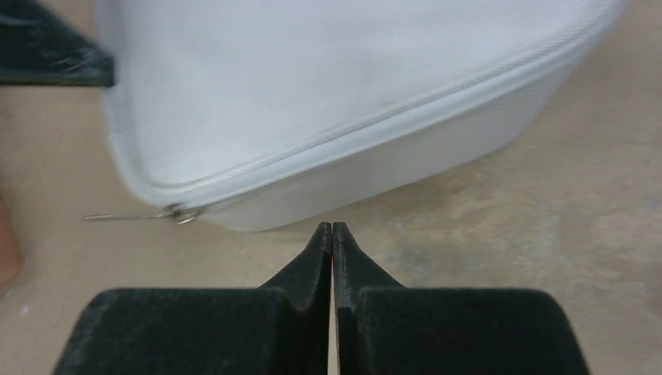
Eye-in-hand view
The image puts the point at (x=29, y=20) at a depth of 15.3 centimeters.
For the point at (x=476, y=105) versus the point at (x=493, y=222), the deeper object is the point at (x=493, y=222).
Between the point at (x=505, y=77) and the point at (x=35, y=74), the lens is nearest to the point at (x=505, y=77).
The actual distance between the point at (x=143, y=114) and the point at (x=35, y=74) is close to 5.0 centimeters.
The actual distance between the point at (x=493, y=222) and the point at (x=476, y=105) is close to 9.6 centimeters.
The distance from the camera to the point at (x=143, y=114) is 15.6 centimeters.
The z-distance from the camera to the point at (x=17, y=284) is 26.0 centimeters.
As the crow flies, the point at (x=17, y=284) to the point at (x=29, y=20) is 21.0 centimeters.
